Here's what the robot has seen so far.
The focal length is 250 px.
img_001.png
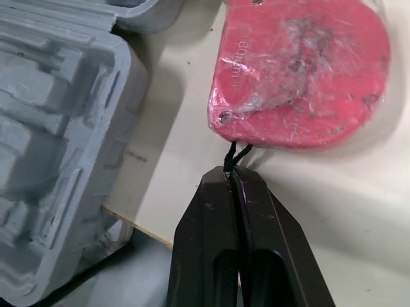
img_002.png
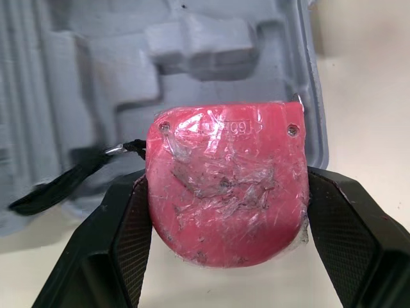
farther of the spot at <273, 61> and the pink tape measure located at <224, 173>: spot at <273, 61>
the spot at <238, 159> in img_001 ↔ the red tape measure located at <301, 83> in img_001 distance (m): 0.035
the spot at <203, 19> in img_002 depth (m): 0.117
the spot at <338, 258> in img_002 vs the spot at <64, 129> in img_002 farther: spot at <64, 129> in img_002
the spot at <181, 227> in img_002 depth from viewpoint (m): 0.083
